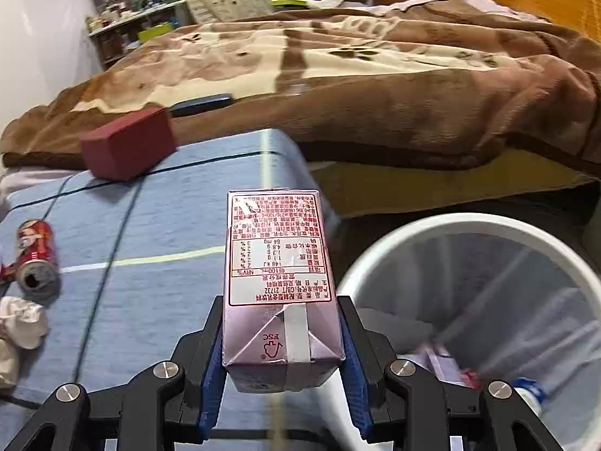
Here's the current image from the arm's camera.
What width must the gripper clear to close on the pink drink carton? 3.4 cm
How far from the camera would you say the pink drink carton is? 9.6 cm
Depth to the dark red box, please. 37.6 cm
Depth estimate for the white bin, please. 26.1 cm
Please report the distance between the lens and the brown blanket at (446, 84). 56.6 cm
